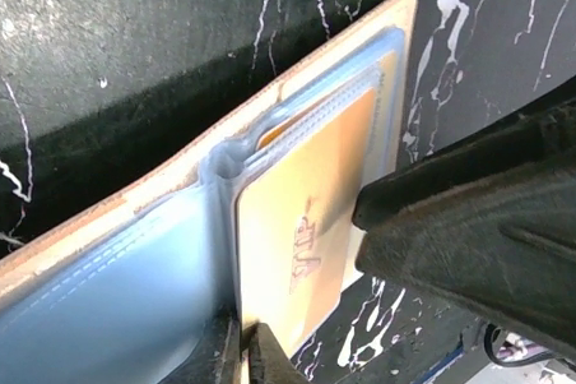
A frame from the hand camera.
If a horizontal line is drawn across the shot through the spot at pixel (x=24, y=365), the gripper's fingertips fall above it.
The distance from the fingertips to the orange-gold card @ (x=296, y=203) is 4 cm.
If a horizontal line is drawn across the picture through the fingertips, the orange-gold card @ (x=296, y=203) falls above it.
